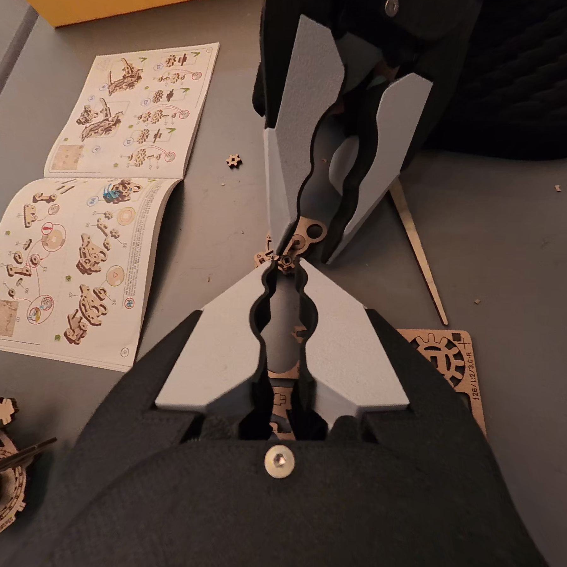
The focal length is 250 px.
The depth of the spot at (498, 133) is 0.157 m.
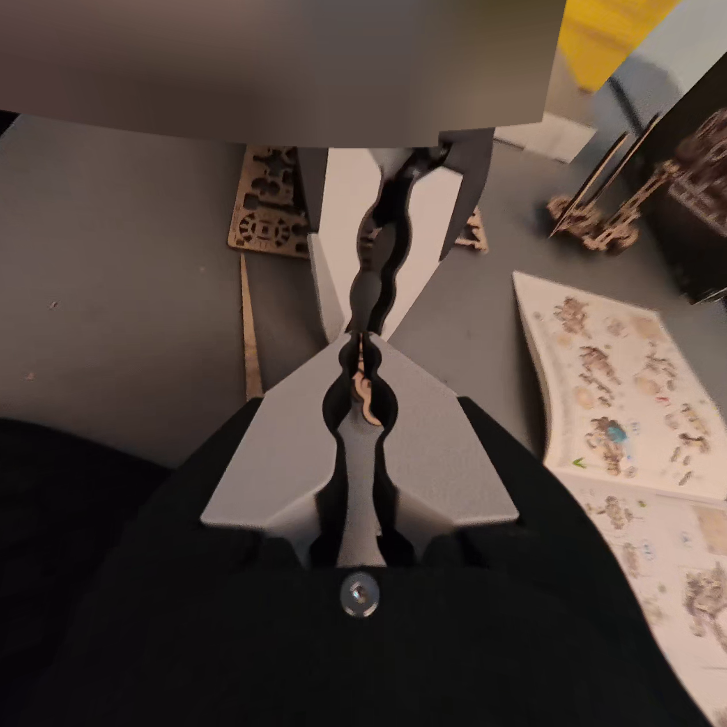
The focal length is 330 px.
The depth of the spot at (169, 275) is 0.183 m.
